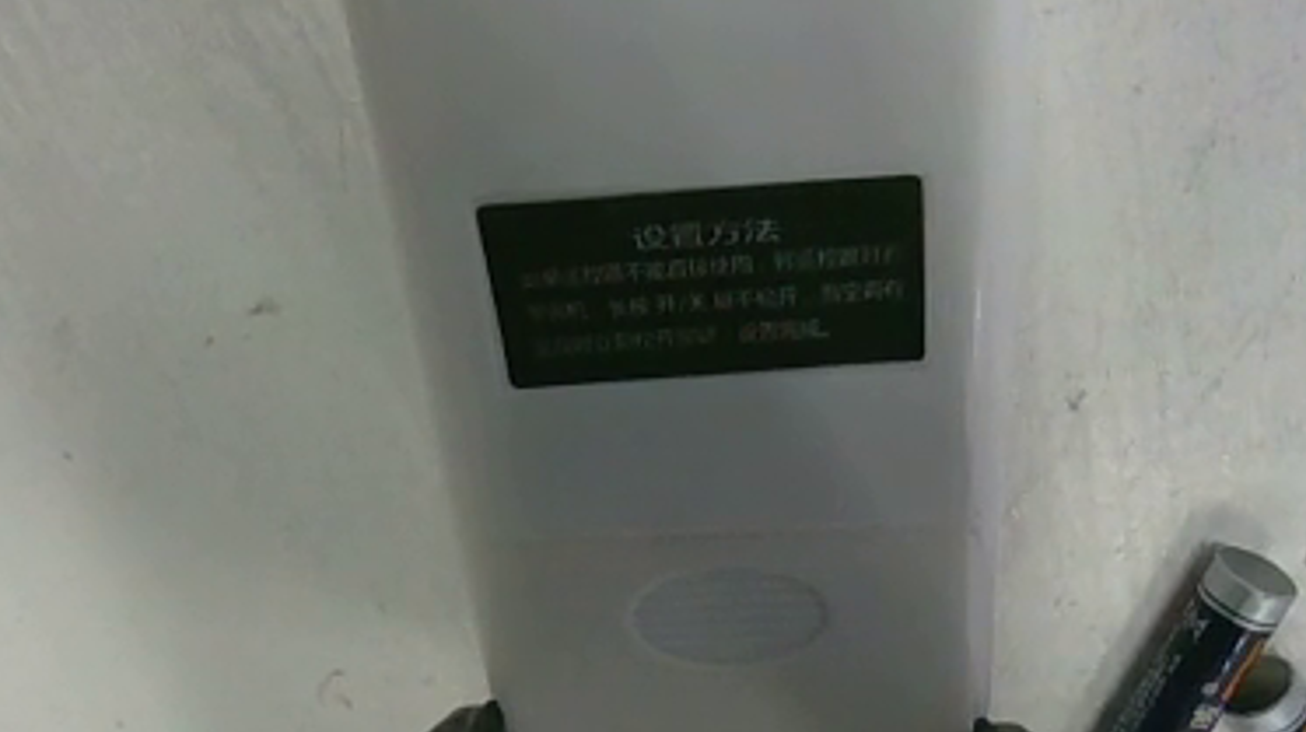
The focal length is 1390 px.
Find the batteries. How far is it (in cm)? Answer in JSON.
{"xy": [1185, 681], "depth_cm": 15.6}
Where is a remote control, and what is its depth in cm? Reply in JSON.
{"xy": [698, 152], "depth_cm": 11.0}
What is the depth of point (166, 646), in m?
0.159
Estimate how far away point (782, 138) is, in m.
0.110
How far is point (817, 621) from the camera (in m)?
0.135
